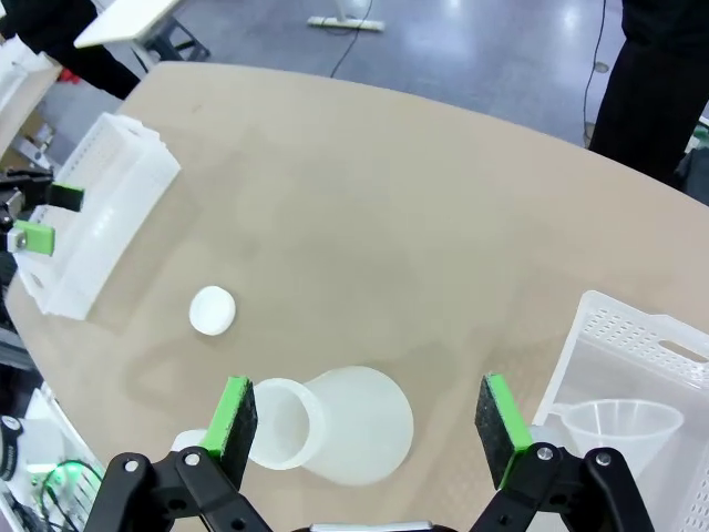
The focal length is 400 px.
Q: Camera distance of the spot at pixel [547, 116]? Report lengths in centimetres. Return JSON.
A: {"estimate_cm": 137.5}
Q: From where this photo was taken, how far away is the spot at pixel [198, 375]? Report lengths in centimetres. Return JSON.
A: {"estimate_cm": 39.7}
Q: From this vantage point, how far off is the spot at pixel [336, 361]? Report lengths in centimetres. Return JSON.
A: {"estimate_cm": 36.4}
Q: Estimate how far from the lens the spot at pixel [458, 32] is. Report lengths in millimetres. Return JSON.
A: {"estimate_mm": 1657}
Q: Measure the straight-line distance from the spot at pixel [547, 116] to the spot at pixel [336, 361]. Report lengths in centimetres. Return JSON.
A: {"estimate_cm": 144.7}
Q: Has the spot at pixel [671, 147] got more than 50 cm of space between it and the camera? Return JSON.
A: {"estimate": true}
